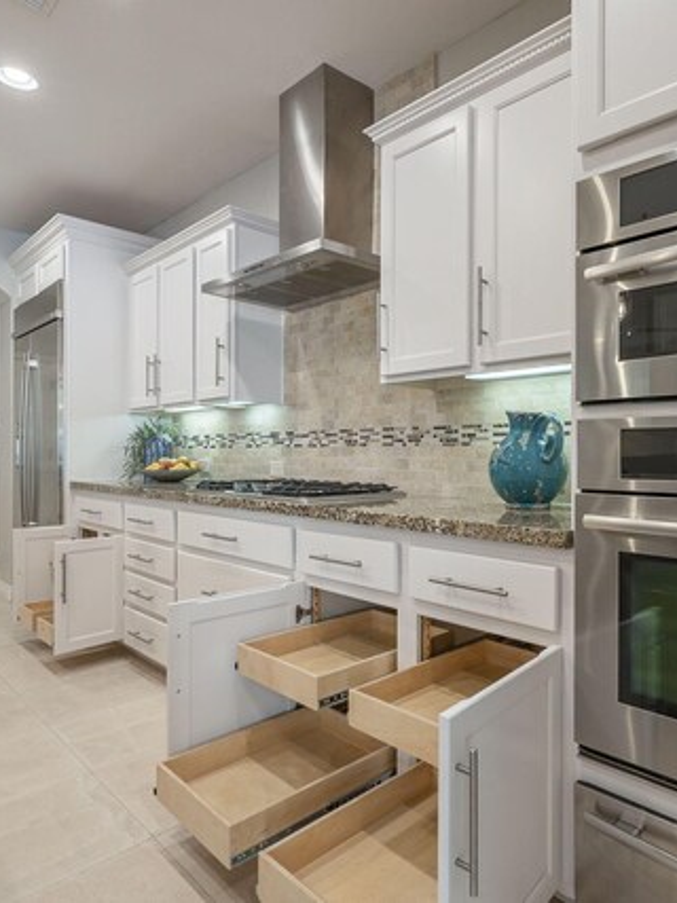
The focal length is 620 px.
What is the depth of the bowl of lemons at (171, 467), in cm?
339.1
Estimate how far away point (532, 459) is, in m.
1.814
